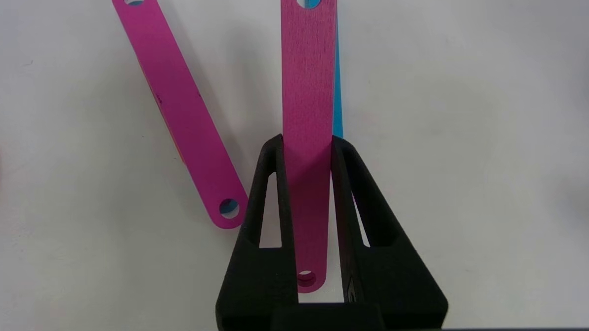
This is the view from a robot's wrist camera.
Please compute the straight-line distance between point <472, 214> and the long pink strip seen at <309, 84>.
Estimated: 0.152 metres.

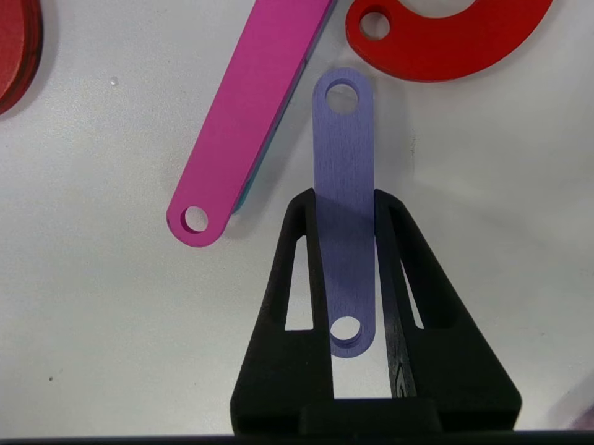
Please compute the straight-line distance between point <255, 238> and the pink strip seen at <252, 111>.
Estimated: 0.047 metres.

